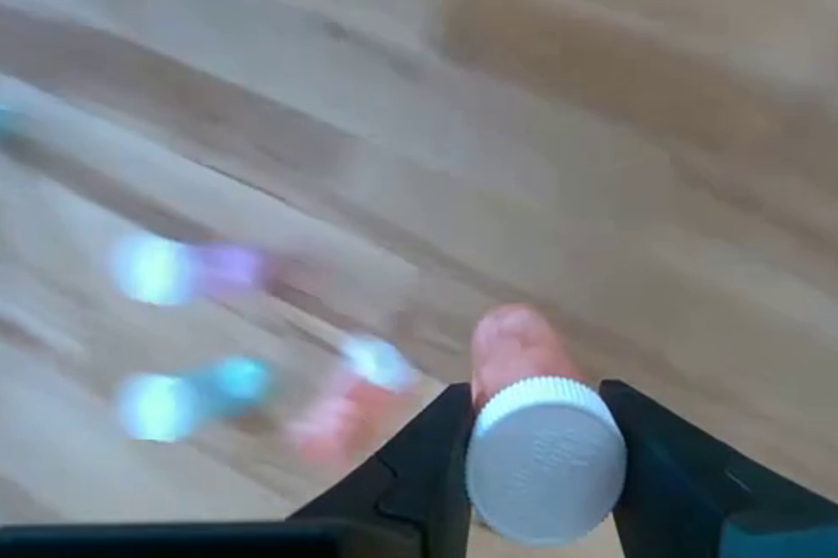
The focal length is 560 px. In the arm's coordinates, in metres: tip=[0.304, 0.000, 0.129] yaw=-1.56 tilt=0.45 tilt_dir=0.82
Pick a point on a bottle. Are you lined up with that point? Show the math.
Bottle: pixel (364, 394)
Going straight down, the gripper lands at: (542, 403)
Gap right in the picture ≈ -0.117 m
Gap up in the picture ≈ -0.030 m
Picture right, in the arm's axes = (cos(yaw), sin(yaw)) = (cos(-1.56), sin(-1.56)) = (0.011, -1.000)
Picture up, in the arm's axes = (-sin(yaw), cos(yaw)) = (1.000, 0.011)
Move = gap right * picture right + gap up * picture up = -0.117 * (0.011, -1.000) + (-0.030) * (1.000, 0.011) = (-0.031, 0.117) m
Goal = tip + move = (0.304, 0.000) + (-0.031, 0.117) = (0.273, 0.117) m
Length of the move = sqrt((-0.031)^2 + 0.117^2) = 0.121 m
Lined up (within 0.02 m)? 0.121 >= 0.02, so no
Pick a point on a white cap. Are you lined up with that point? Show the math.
White cap: pixel (548, 447)
Going straight down, the gripper lands at: (542, 403)
Gap right in the picture ≈ 0.007 m
Gap up in the picture ≈ -0.002 m
Picture right, in the arm's axes = (cos(yaw), sin(yaw)) = (cos(-1.56), sin(-1.56)) = (0.011, -1.000)
Picture up, in the arm's axes = (-sin(yaw), cos(yaw)) = (1.000, 0.011)
Move = gap right * picture right + gap up * picture up = 0.007 * (0.011, -1.000) + (-0.002) * (1.000, 0.011) = (-0.002, -0.007) m
Goal = tip + move = (0.304, 0.000) + (-0.002, -0.007) = (0.302, -0.007) m
Length of the move = sqrt((-0.002)^2 + (-0.007)^2) = 0.007 m
Lined up (within 0.02 m)? 0.007 < 0.02, so yes
